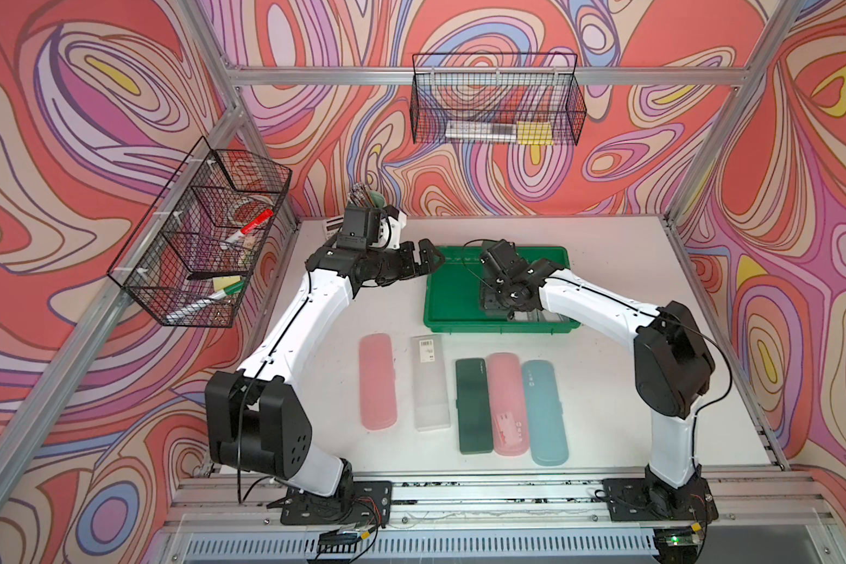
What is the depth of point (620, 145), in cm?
108.7
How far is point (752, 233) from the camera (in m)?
0.923
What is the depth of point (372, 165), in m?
1.127
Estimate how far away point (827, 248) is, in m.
0.728
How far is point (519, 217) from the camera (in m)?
1.270
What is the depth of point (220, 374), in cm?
43.9
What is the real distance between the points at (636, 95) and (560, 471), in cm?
88.3
